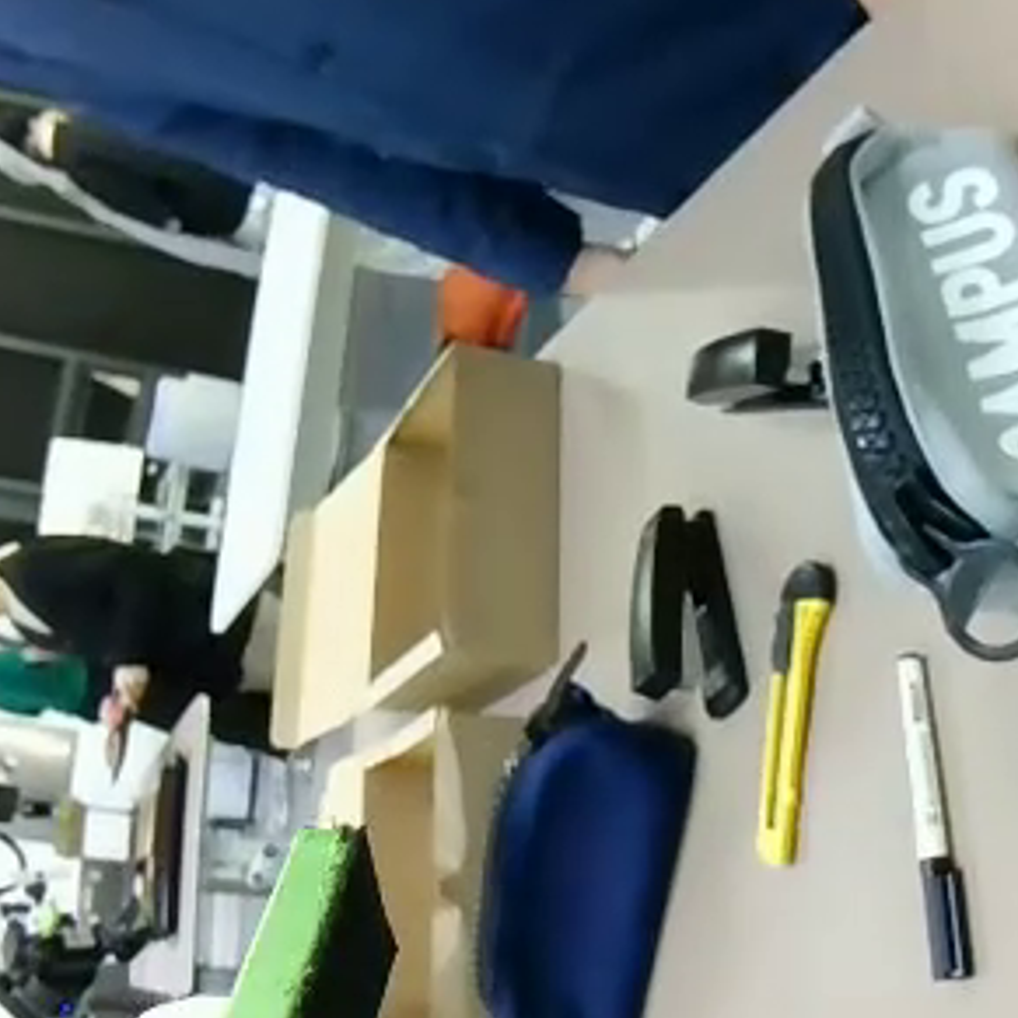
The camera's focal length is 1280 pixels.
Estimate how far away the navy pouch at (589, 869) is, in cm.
70.3
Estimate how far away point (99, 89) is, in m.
0.782
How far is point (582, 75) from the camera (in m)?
0.768
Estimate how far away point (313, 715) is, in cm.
110.3
